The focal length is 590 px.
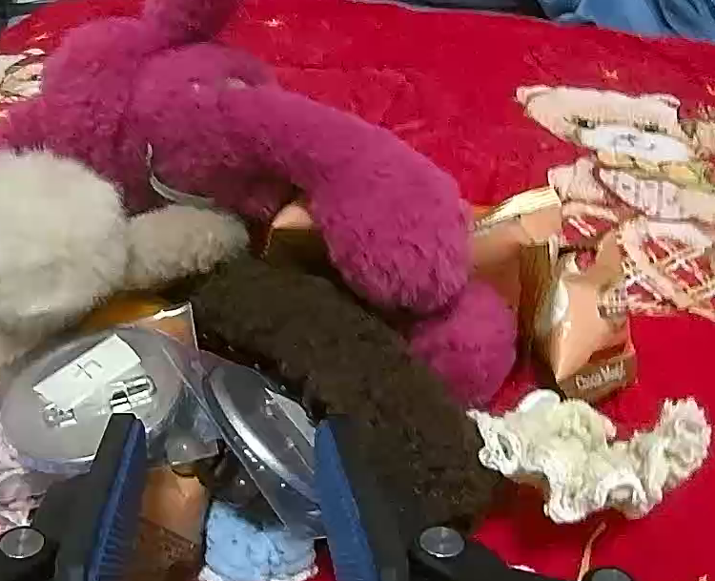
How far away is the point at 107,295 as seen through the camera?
0.501 ft

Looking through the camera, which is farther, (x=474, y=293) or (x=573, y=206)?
(x=573, y=206)

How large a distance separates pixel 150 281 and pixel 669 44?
2.077 feet

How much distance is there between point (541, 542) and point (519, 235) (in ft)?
0.29

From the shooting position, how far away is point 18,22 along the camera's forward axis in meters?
0.59

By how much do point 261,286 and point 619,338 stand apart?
12.2cm

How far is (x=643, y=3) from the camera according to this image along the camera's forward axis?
2.014 ft

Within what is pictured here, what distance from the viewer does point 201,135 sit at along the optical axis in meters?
0.17

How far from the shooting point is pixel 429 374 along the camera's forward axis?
0.504 ft

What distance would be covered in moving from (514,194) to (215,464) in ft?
0.71

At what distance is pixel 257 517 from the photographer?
137 millimetres

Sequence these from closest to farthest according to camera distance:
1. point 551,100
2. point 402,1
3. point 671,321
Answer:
point 671,321 < point 551,100 < point 402,1

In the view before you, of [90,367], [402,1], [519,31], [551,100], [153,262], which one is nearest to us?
[90,367]

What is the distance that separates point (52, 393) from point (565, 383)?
148 millimetres

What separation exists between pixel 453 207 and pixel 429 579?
10.2 centimetres

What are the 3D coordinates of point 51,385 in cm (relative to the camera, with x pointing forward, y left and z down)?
(13.6, 7.9, 2.6)

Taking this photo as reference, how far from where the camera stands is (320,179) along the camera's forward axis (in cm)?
16.5

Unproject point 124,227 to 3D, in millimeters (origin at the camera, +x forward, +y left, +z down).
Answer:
(154, 65, -18)

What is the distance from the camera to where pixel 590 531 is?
0.15 m

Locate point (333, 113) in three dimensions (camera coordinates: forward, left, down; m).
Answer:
(0.168, 0.006, -0.052)

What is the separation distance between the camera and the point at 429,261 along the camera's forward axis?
0.503 ft

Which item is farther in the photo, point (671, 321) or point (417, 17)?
point (417, 17)

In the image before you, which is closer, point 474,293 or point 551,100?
point 474,293
